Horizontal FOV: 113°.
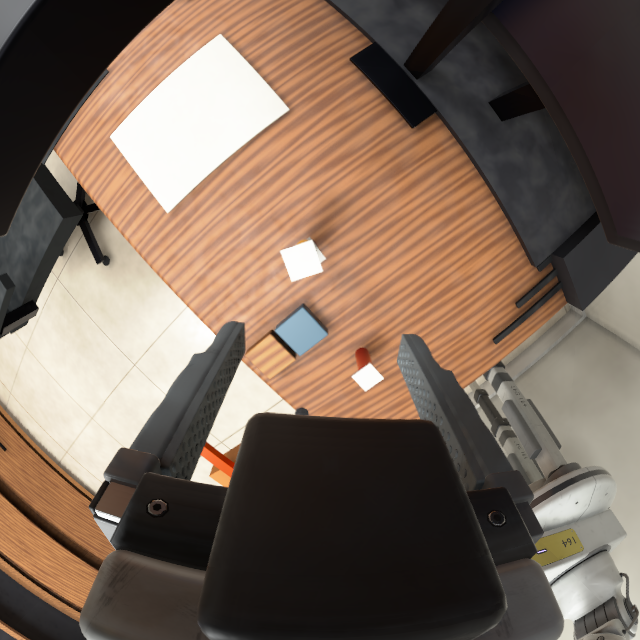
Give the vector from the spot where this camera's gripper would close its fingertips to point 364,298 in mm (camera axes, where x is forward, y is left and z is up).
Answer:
(333, -68, 45)

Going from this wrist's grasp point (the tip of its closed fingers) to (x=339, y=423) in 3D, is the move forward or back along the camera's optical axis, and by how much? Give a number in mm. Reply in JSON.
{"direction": "back", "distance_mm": 121}

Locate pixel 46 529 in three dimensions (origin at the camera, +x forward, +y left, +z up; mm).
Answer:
(1411, 1997, -1530)

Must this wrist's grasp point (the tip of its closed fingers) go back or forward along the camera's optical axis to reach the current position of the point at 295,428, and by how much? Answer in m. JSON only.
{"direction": "back", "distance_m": 0.122}

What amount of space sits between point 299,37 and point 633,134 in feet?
1.457

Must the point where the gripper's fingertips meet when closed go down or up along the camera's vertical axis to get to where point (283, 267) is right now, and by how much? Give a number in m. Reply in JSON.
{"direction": "up", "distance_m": 0.091}

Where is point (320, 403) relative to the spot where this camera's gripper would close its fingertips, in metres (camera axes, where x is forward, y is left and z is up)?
(0.407, 0.001, -0.139)

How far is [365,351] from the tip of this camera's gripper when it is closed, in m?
0.360

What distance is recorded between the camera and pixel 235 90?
0.377m

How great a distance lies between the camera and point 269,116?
1.292ft

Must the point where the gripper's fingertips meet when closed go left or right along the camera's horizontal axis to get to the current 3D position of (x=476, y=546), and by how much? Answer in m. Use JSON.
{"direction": "right", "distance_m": 0.016}

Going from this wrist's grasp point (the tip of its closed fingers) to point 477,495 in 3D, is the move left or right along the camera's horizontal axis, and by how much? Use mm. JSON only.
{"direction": "right", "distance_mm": 32}

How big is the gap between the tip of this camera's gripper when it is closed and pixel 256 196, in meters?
0.348

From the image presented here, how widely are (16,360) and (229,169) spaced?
2.113 m

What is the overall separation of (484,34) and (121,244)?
4.620ft

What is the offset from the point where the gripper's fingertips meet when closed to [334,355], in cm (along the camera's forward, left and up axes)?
(37.0, -2.3, -4.7)

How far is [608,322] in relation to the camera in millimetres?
1011

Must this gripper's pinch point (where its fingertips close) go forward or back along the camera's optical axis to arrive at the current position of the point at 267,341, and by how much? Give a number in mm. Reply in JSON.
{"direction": "forward", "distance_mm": 336}

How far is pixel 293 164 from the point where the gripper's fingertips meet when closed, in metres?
0.350

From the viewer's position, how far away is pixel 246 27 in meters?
0.340
